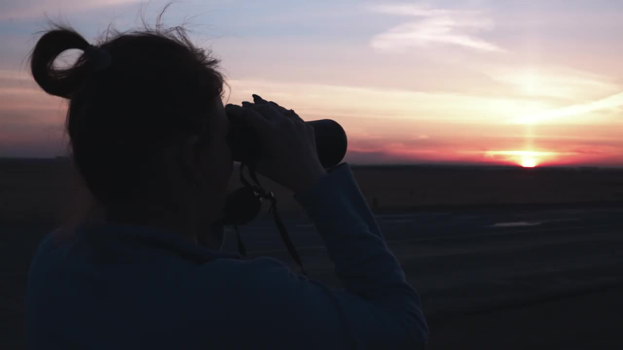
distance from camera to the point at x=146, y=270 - 1164 mm
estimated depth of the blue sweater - 1136 mm
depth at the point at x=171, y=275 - 1153 mm
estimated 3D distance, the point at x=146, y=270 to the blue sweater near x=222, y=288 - 96 mm
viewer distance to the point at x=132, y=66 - 1194 mm
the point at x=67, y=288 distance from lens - 1219 mm
